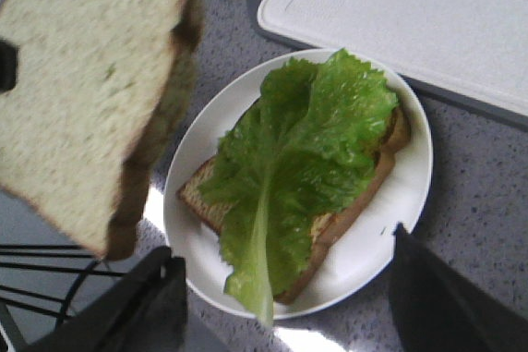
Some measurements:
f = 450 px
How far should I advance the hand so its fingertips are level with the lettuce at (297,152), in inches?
About 5.5 in along the axis.

